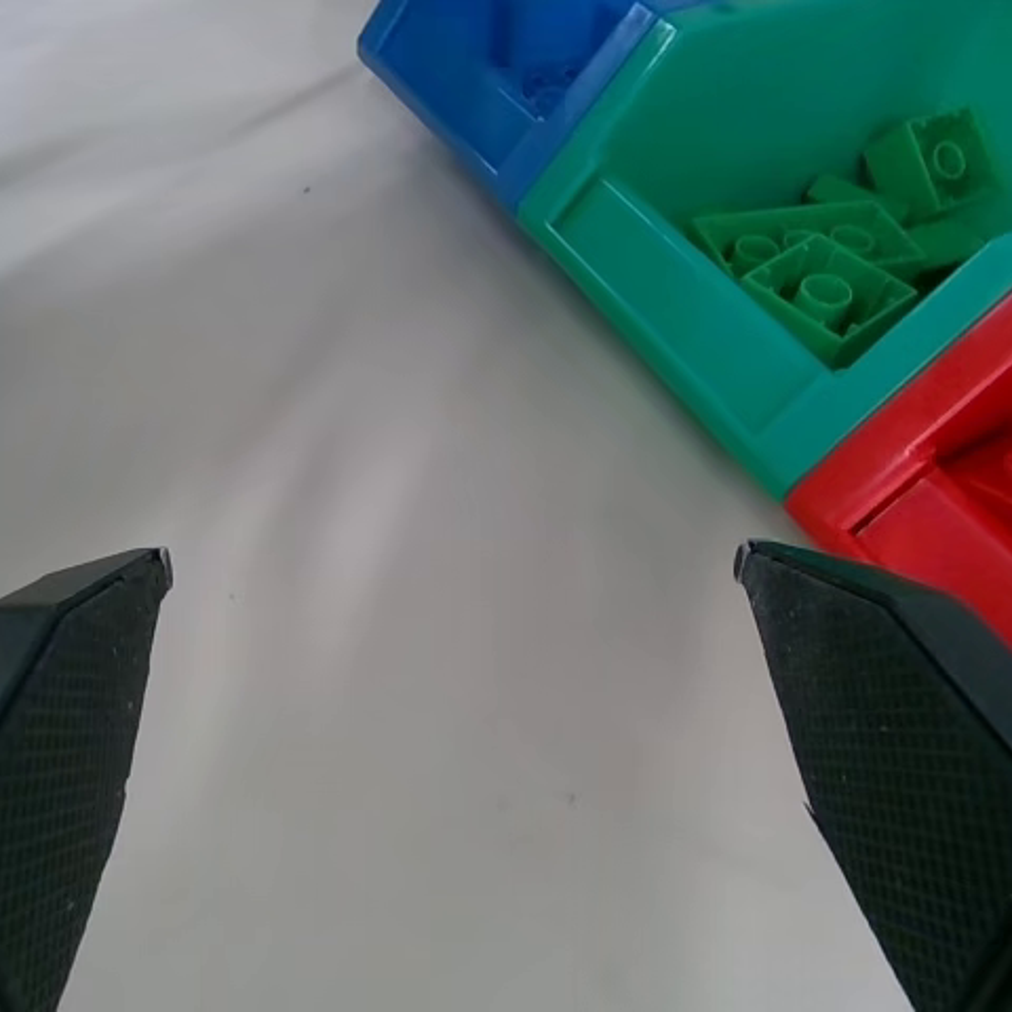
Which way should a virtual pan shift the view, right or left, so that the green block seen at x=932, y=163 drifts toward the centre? Right
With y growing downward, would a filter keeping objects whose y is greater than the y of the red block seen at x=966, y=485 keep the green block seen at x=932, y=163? No
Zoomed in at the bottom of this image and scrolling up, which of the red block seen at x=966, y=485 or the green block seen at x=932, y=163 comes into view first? The red block
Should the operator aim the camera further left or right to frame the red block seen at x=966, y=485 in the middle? Right
